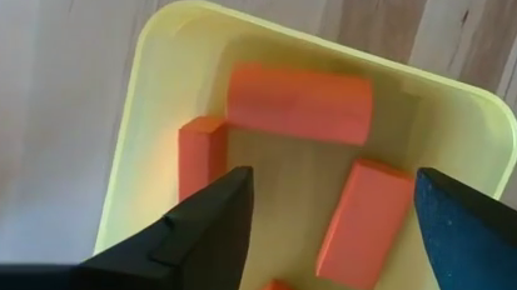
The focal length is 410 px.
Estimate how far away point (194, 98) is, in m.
0.20
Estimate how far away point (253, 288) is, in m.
0.22
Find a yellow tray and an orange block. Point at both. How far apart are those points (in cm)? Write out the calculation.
Yellow tray: at (445, 126), depth ≈ 19.5 cm
Orange block: at (374, 201), depth ≈ 17.9 cm
Difference in the image plane ≈ 4.9 cm
Depth difference = 19.5 − 17.9 = 1.6 cm
Distance = √(difference in the image plane² + depth difference²) = √(4.9² + 1.6²) = 5.2 cm
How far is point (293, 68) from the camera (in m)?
0.19
